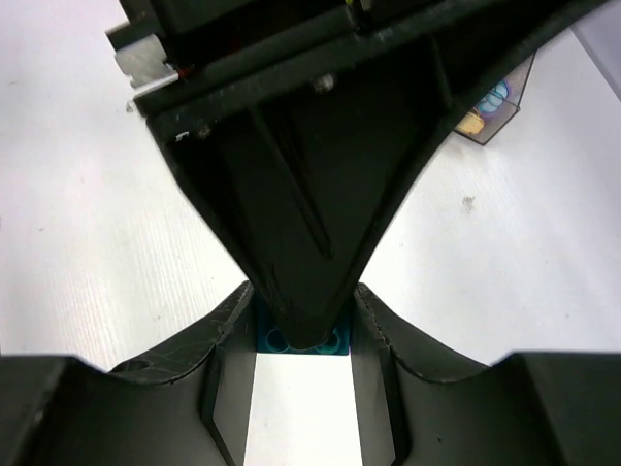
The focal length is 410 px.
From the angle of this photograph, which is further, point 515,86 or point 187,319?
point 515,86

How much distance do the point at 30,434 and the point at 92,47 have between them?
1.610 feet

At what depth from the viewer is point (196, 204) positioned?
9.5 centimetres

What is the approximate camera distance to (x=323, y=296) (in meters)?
0.121

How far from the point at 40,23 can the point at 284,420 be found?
47.0 centimetres

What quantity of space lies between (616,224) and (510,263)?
140 mm

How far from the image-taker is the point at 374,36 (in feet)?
0.247

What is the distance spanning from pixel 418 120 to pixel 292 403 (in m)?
0.287

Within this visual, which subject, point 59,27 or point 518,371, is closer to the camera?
point 518,371

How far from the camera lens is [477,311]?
0.376 m

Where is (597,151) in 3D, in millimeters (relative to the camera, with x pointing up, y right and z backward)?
(94, 328, -466)

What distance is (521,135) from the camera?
1.502 ft

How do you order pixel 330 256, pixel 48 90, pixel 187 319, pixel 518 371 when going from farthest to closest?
pixel 48 90, pixel 187 319, pixel 330 256, pixel 518 371

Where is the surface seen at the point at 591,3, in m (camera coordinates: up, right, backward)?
(0.041, 0.051, -0.073)

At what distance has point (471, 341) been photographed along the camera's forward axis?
36.5cm

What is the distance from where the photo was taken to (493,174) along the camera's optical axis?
433 millimetres

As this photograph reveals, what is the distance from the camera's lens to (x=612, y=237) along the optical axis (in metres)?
0.426

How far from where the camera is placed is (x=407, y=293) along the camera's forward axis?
373mm

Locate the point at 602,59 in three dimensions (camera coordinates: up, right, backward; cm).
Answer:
(22.4, 37.7, -52.5)

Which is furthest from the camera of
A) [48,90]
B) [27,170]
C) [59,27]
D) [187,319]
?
[59,27]

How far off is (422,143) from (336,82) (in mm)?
24

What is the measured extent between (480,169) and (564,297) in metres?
0.151

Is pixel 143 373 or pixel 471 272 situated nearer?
pixel 143 373
